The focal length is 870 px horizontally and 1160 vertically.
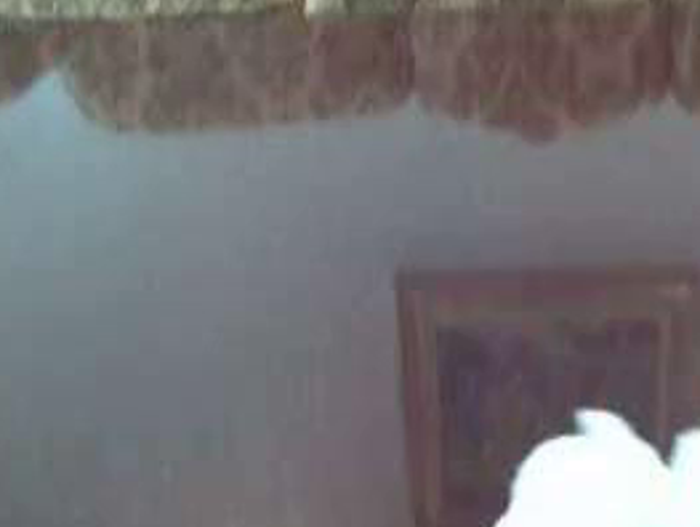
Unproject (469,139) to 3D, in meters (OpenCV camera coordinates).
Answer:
(0.072, -0.054, 0.509)

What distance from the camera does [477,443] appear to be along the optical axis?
308 millimetres

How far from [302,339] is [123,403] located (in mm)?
73

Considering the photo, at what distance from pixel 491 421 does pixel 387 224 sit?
14.3cm

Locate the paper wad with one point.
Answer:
(597,523)

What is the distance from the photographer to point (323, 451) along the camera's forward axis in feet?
1.04

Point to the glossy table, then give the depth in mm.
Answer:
[27, 363], 388 mm

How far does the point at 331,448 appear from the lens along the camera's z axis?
31.9cm

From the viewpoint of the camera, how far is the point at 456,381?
33.8 cm

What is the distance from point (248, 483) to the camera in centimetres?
31.0

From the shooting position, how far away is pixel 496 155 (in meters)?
0.49

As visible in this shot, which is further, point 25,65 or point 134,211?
point 25,65

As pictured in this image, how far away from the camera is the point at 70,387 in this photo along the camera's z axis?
0.37 meters

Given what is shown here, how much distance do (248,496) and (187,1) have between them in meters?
0.91

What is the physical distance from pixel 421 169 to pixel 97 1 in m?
0.80

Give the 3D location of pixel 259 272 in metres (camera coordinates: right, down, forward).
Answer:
(-0.041, 0.004, 0.420)

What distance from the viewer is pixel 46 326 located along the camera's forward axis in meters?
0.41

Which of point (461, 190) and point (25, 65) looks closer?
point (461, 190)
